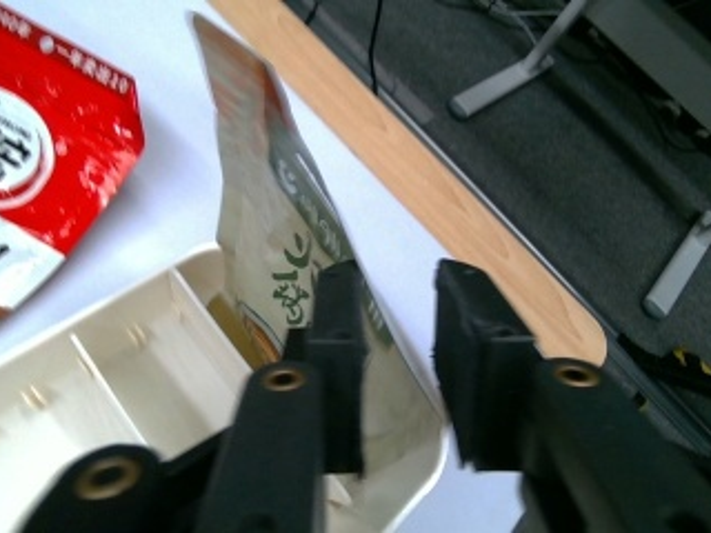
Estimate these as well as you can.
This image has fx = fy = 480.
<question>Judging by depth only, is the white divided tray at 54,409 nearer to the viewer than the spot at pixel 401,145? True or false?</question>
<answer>True</answer>
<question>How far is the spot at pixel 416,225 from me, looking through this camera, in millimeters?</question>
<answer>It's about 346 mm away.</answer>
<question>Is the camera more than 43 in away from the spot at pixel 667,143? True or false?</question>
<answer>True</answer>
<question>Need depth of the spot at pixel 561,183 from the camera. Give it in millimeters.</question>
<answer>Roughly 1452 mm from the viewpoint.</answer>
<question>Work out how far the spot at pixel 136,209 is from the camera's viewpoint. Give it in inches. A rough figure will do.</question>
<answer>Depth: 11 in.</answer>
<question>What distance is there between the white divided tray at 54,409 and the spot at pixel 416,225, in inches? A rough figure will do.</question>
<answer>Roughly 10 in in a straight line.</answer>
